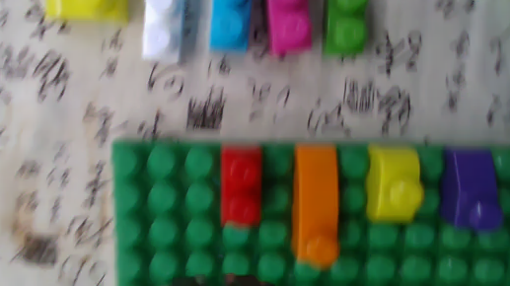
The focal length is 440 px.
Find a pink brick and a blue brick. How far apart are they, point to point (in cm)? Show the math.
Pink brick: at (284, 29), depth: about 33.6 cm
Blue brick: at (238, 27), depth: about 33.4 cm
Difference in the image plane: about 3.5 cm
Depth difference = 33.6 - 33.4 = 0.2 cm
Straight-line distance = sqrt(difference in the image plane^2 + depth difference^2) = sqrt(3.5^2 + 0.2^2) = 3.5 cm
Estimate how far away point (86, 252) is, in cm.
41.9
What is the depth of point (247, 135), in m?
0.403
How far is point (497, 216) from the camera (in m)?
0.341
